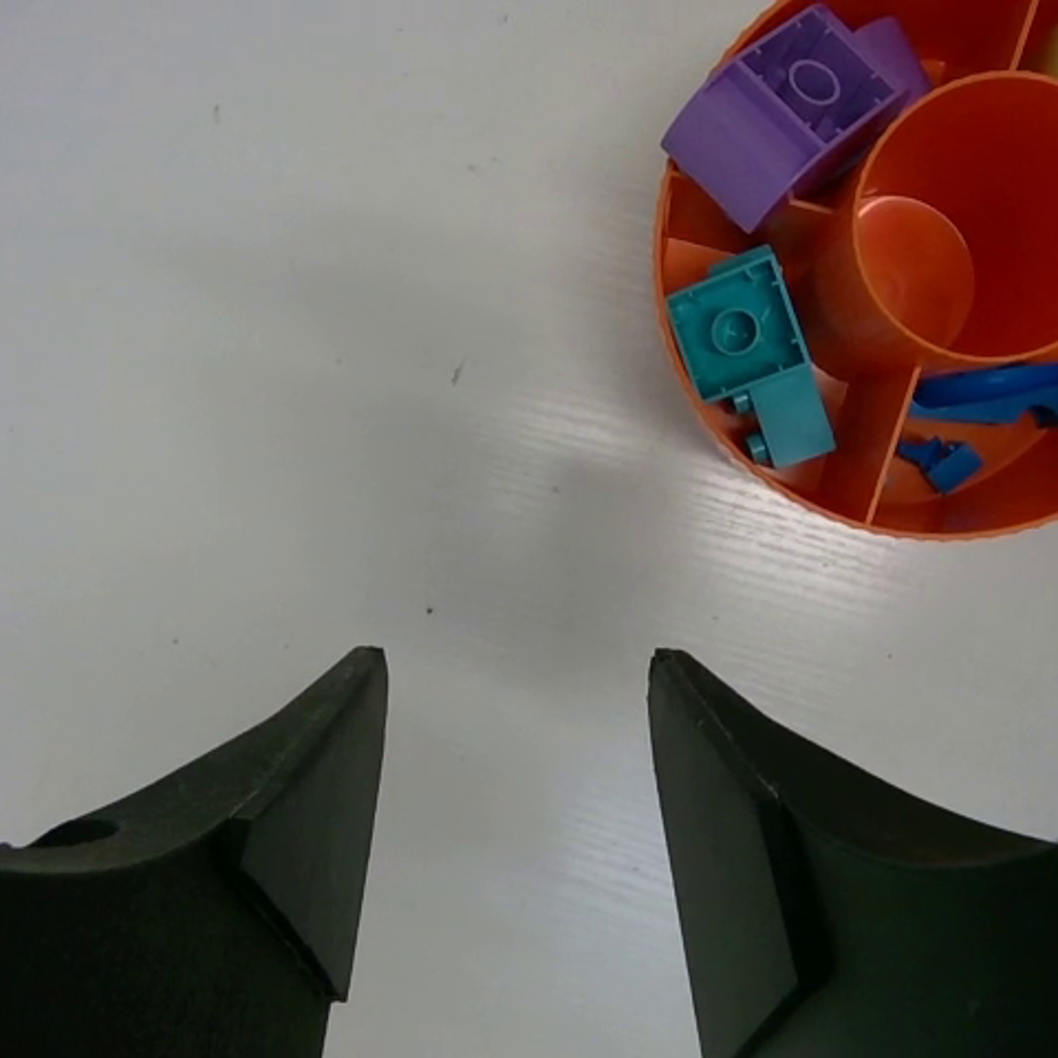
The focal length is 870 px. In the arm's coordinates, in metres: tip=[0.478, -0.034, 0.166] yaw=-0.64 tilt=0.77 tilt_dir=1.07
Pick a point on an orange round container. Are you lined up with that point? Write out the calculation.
Orange round container: at (997, 199)
Going straight down, the gripper lands at: (582, 550)
Error right in the picture ~ 0.119 m
Error up in the picture ~ 0.106 m
Picture right, in the arm's axes = (cos(yaw), sin(yaw)) = (cos(-0.64), sin(-0.64)) = (0.802, -0.597)
Picture up, in the arm's axes = (-sin(yaw), cos(yaw)) = (0.597, 0.802)
Move = error right * picture right + error up * picture up = 0.119 * (0.802, -0.597) + 0.106 * (0.597, 0.802) = (0.159, 0.014) m
Goal = tip + move = (0.478, -0.034) + (0.159, 0.014) = (0.637, -0.020) m
Distance to move = sqrt(0.159**2 + 0.014**2) = 0.160 m
Lined up (within 0.02 m)? 0.160 >= 0.02, so no
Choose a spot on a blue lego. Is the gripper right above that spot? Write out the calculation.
Blue lego: at (739, 331)
Going straight down, the gripper lands at: (582, 550)
Error right in the picture ~ 0.049 m
Error up in the picture ~ 0.070 m
Picture right, in the arm's axes = (cos(yaw), sin(yaw)) = (cos(-0.64), sin(-0.64)) = (0.802, -0.597)
Picture up, in the arm's axes = (-sin(yaw), cos(yaw)) = (0.597, 0.802)
Move = error right * picture right + error up * picture up = 0.049 * (0.802, -0.597) + 0.070 * (0.597, 0.802) = (0.081, 0.027) m
Goal = tip + move = (0.478, -0.034) + (0.081, 0.027) = (0.559, -0.007) m
Distance to move = sqrt(0.081**2 + 0.027**2) = 0.085 m
Lined up (within 0.02 m)? 0.085 >= 0.02, so no
